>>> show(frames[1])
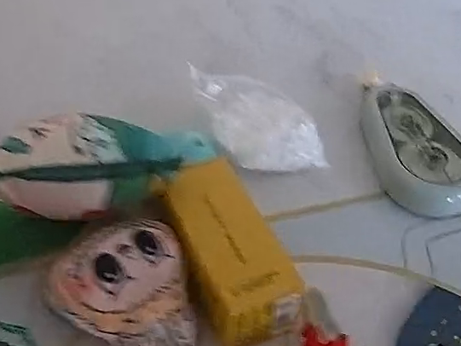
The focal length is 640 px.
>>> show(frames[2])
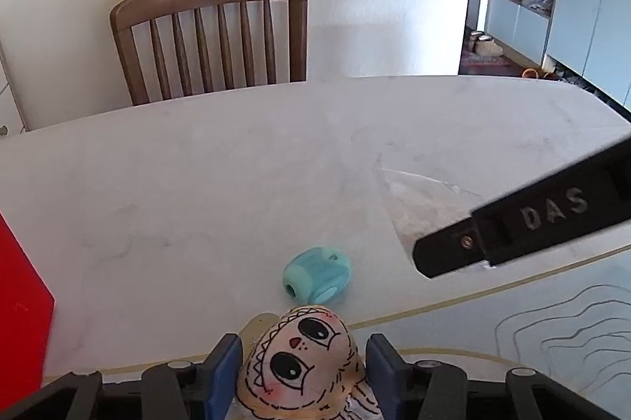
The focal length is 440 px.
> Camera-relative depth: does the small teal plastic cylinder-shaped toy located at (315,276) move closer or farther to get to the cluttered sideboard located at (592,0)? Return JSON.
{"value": "farther"}
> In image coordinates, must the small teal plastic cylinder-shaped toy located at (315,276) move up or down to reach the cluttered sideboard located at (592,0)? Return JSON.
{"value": "up"}
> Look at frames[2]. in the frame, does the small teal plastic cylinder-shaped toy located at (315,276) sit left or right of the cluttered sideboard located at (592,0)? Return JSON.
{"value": "left"}
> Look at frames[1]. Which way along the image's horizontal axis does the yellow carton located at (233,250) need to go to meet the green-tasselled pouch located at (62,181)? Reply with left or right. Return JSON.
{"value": "left"}
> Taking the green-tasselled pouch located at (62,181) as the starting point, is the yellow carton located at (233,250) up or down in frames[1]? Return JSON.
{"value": "down"}
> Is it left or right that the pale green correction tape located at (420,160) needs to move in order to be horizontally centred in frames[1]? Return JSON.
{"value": "left"}
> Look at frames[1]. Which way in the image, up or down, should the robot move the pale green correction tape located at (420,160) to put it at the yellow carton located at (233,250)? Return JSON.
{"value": "down"}
